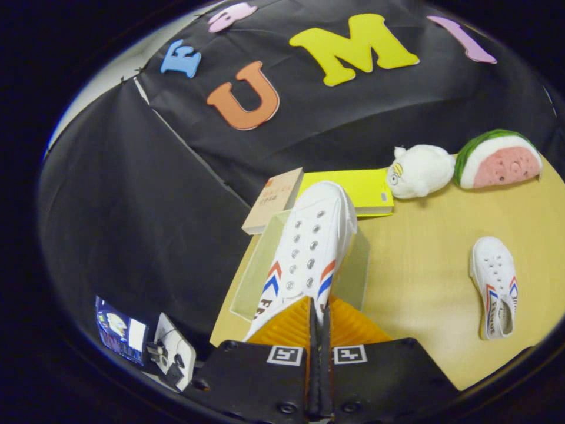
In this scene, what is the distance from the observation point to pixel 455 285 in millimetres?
205

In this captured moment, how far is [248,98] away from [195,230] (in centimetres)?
70.0

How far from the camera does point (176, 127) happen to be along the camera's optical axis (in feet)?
2.48

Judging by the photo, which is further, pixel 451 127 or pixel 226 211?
pixel 226 211

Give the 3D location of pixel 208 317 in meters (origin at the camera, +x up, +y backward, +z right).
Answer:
(-0.631, -0.816, -0.438)

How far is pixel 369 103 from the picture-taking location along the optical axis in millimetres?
476

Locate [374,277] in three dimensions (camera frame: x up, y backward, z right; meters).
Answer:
(-0.155, -0.333, 0.181)

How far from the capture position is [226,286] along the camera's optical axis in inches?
36.35

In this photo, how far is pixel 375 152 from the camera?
60.6 cm

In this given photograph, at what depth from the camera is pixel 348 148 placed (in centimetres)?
63.6

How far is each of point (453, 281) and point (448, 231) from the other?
0.14m

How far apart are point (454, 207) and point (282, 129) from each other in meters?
0.64

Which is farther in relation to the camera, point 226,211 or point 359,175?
point 226,211

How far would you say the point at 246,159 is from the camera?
0.82 meters

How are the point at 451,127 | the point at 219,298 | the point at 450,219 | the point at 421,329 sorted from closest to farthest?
1. the point at 421,329
2. the point at 450,219
3. the point at 451,127
4. the point at 219,298

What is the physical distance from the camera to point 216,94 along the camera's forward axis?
0.59 metres

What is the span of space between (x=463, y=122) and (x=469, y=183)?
0.33m

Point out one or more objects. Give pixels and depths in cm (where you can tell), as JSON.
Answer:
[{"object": "white canvas shoe", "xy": [308, 250]}, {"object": "yellow book", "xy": [365, 188], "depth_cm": 46.7}, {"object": "brown book", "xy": [272, 200], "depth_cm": 58.7}, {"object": "watermelon slice plush", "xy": [498, 159]}, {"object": "clear plastic storage box", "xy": [256, 265]}, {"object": "white plush toy", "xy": [421, 171], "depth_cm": 33.7}]
